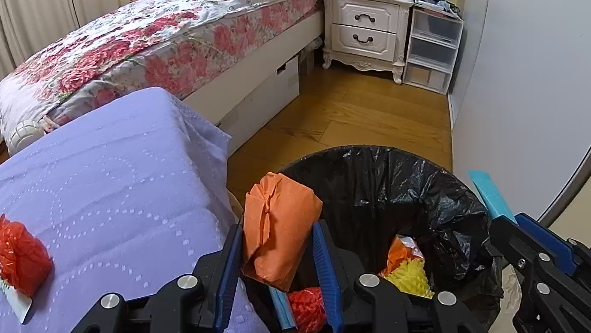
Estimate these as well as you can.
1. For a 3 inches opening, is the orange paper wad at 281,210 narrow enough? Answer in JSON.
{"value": true}
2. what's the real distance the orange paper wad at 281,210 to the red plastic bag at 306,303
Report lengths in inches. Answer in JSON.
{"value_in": 6.9}
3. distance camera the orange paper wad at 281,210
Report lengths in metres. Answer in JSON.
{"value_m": 0.118}
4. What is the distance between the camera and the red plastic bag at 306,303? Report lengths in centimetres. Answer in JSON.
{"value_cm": 24.4}
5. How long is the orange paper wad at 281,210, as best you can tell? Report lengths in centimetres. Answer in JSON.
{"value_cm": 4.9}
